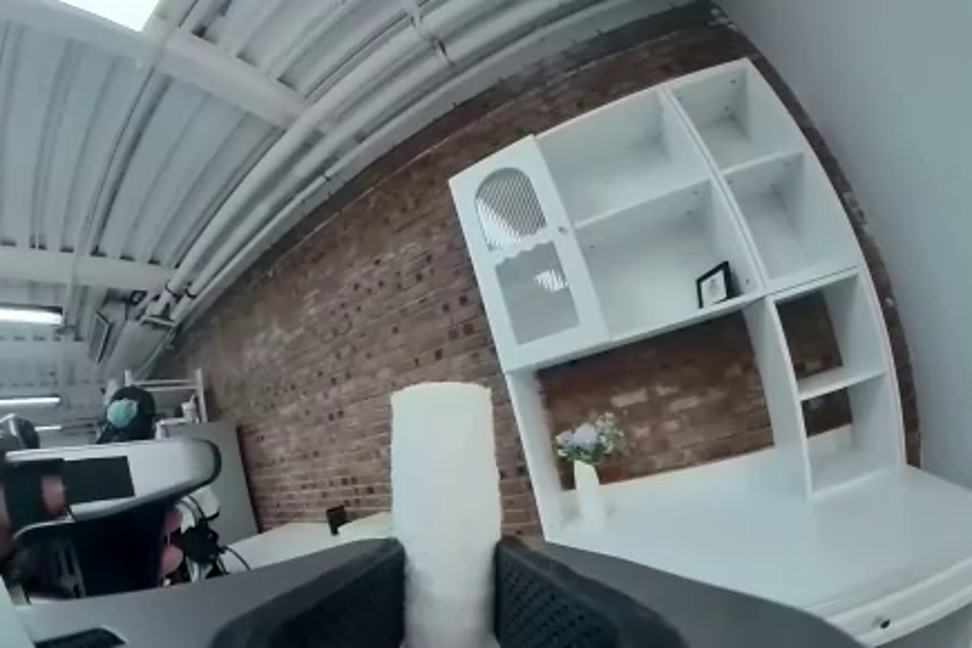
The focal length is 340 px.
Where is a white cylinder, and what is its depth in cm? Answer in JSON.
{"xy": [443, 427], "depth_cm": 10.6}
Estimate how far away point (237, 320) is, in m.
2.125
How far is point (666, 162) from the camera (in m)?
0.881
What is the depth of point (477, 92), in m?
1.270
